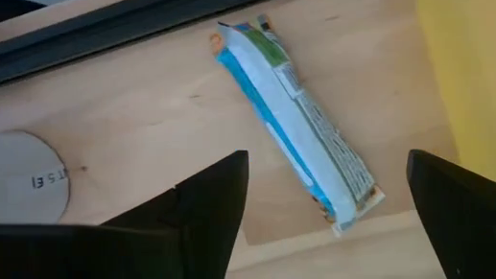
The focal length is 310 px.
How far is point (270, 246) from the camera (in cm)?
20.1
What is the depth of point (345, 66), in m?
0.18
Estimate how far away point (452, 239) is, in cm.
7.9
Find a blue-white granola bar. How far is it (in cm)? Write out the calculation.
Position in the image: (292, 129)
Edge pixels: (232, 25), (360, 215)
Span in pixels = √((360 − 232)² + (215 − 25)²) = 229 px
Actual span ≈ 13.0 cm
Distance = focal length × actual span / span in pixels = 310 × 13.0 / 229 = 17.6 cm
